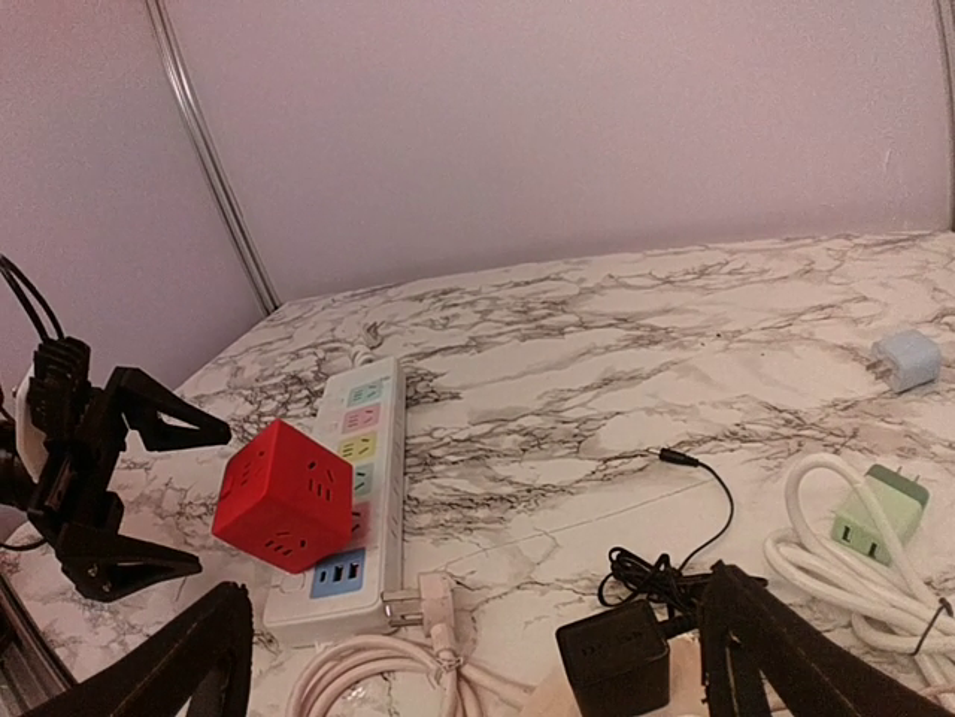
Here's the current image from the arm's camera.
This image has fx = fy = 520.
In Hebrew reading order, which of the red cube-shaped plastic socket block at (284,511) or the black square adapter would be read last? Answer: The red cube-shaped plastic socket block.
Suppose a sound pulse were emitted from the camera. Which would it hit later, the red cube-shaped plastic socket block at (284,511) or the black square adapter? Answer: The red cube-shaped plastic socket block.
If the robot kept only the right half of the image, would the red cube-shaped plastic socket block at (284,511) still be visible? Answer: No.
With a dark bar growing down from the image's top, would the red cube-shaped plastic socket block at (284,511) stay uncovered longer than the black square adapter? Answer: No.
